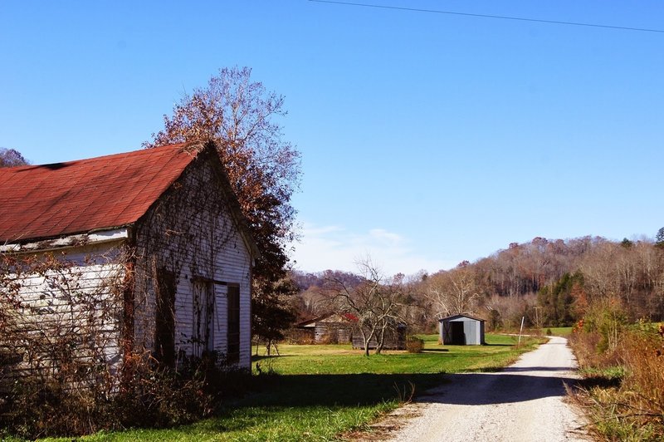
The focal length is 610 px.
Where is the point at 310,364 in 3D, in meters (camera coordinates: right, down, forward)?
(-0.99, 6.67, 28.58)

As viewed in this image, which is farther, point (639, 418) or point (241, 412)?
point (241, 412)

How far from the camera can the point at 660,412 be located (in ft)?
29.9

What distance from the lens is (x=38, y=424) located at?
33.0 feet

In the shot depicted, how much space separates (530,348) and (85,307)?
120ft

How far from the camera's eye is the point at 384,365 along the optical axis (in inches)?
1070

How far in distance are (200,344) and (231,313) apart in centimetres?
193

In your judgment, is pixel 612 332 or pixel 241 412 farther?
pixel 612 332

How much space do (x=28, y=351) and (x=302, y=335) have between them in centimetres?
4971

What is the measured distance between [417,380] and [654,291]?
69742 mm

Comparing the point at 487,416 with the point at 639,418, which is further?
the point at 487,416

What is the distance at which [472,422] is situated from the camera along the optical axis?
10.7 m

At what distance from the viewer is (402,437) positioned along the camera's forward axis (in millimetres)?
9266

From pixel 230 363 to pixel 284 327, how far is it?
13.9 meters

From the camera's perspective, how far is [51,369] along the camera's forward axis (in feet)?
37.2

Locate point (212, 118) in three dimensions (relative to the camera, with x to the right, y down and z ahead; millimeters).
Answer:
(-4927, -4211, 25219)

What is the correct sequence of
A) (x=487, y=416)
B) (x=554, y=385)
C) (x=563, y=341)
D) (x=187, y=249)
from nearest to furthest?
(x=487, y=416) → (x=187, y=249) → (x=554, y=385) → (x=563, y=341)

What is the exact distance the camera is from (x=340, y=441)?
8.81 m

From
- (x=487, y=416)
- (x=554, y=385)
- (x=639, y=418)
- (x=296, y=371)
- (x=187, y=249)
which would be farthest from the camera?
(x=296, y=371)

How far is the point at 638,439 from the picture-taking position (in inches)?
331

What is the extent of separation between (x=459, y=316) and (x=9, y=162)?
4499cm

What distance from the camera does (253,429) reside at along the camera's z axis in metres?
9.81

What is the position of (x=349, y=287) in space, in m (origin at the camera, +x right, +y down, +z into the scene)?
(1.22, 4.73, 43.97)
